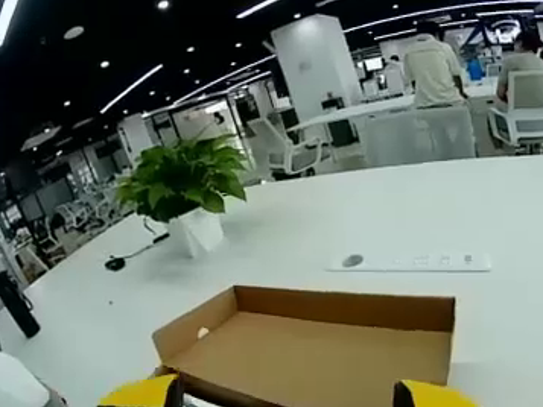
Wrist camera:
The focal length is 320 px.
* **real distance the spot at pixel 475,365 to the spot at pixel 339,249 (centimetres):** 38
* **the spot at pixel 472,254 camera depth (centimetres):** 46
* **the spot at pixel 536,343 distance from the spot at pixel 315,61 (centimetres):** 560
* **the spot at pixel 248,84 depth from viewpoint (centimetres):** 571
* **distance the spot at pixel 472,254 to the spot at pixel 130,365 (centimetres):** 63
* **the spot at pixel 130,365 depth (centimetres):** 48
